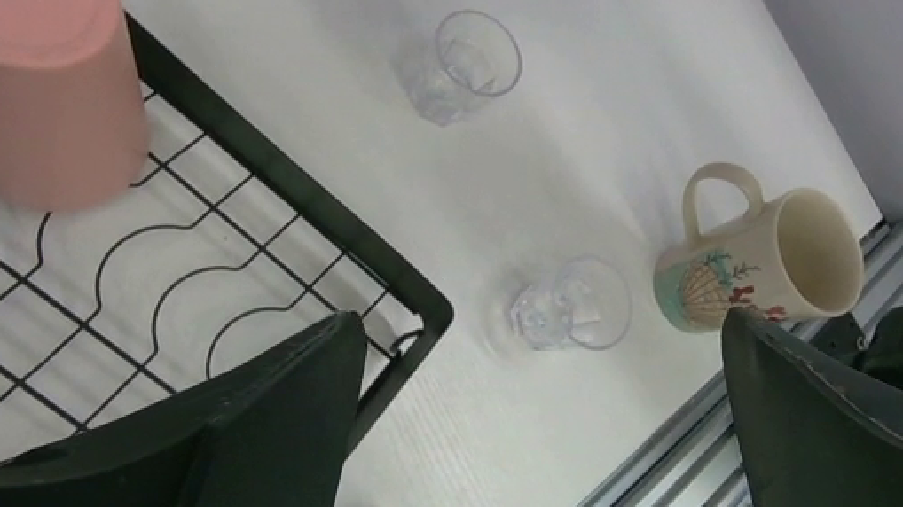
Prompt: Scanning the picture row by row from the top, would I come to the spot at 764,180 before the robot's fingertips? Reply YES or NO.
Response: YES.

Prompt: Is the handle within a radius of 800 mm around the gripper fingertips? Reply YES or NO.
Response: YES

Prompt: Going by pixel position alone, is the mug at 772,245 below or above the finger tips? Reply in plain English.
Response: In the image, the mug at 772,245 is above the finger tips.

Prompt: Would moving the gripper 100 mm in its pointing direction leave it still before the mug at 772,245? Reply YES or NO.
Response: YES

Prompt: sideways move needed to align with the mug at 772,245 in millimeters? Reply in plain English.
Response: 155 mm to the right, approximately.

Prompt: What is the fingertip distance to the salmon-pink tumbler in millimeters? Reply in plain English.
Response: Distance is 243 mm.

